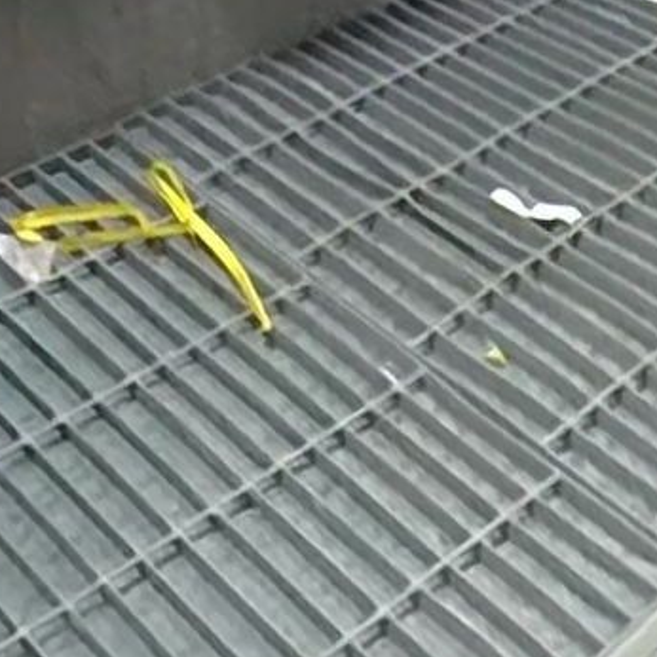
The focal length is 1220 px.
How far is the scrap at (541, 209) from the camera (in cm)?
154.0
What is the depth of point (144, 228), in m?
1.405
